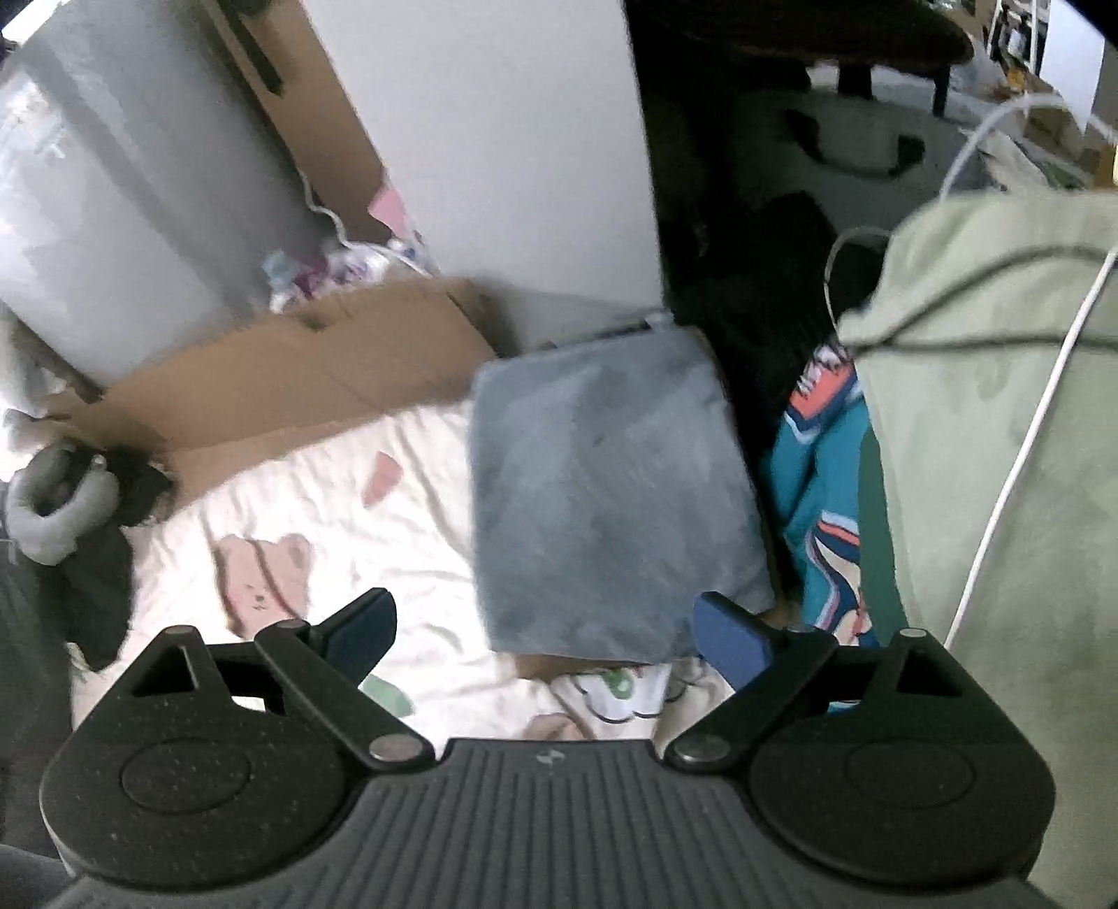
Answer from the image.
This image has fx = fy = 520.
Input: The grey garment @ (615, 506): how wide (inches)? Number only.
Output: 10.1
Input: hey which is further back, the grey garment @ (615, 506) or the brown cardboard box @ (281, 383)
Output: brown cardboard box
